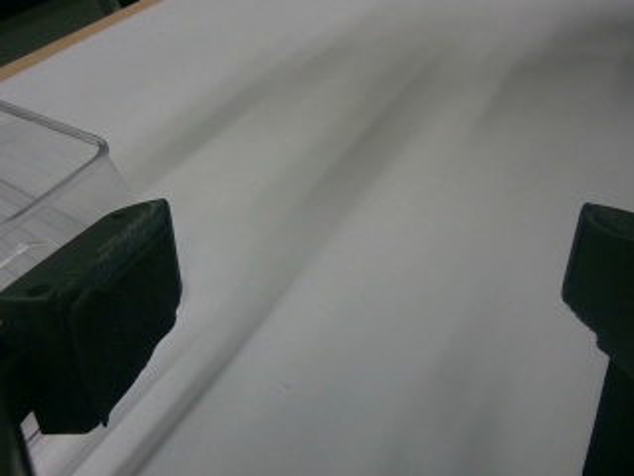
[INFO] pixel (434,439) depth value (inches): 5.6
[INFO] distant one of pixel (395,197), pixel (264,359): pixel (395,197)
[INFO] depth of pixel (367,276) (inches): 7.6
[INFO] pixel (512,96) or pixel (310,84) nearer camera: pixel (512,96)
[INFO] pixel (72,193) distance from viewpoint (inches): 5.4
